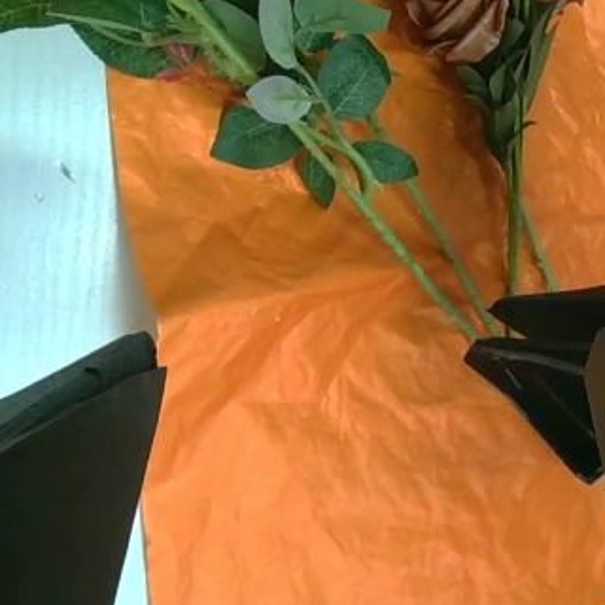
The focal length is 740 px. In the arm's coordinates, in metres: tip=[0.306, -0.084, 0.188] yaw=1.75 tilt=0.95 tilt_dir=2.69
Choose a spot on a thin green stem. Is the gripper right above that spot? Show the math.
Thin green stem: at (299, 129)
Spot straight below the gripper: (94, 248)
Offset right in the picture: about 0.073 m
Offset up in the picture: about 0.045 m
Picture right, in the arm's axes = (cos(yaw), sin(yaw)) = (cos(1.75), sin(1.75)) = (-0.178, 0.984)
Picture up, in the arm's axes = (-sin(yaw), cos(yaw)) = (-0.984, -0.178)
Move = offset right * picture right + offset up * picture up = 0.073 * (-0.178, 0.984) + 0.045 * (-0.984, -0.178) = (-0.057, 0.064) m
New position = tip + move = (0.306, -0.084) + (-0.057, 0.064) = (0.249, -0.020) m
Distance to move = sqrt((-0.057)^2 + 0.064^2) = 0.086 m
Lined up (within 0.02 m)? 0.086 >= 0.02, so no
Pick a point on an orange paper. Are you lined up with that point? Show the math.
Orange paper: at (367, 535)
Spot straight below the gripper: (94, 248)
Offset right in the picture: about 0.131 m
Offset up in the picture: about -0.166 m
Picture right, in the arm's axes = (cos(yaw), sin(yaw)) = (cos(1.75), sin(1.75)) = (-0.178, 0.984)
Picture up, in the arm's axes = (-sin(yaw), cos(yaw)) = (-0.984, -0.178)
Move = offset right * picture right + offset up * picture up = 0.131 * (-0.178, 0.984) + (-0.166) * (-0.984, -0.178) = (0.140, 0.158) m
New position = tip + move = (0.306, -0.084) + (0.140, 0.158) = (0.446, 0.074) m
Distance to move = sqrt(0.140^2 + 0.158^2) = 0.211 m
Lined up (within 0.02 m)? 0.211 >= 0.02, so no
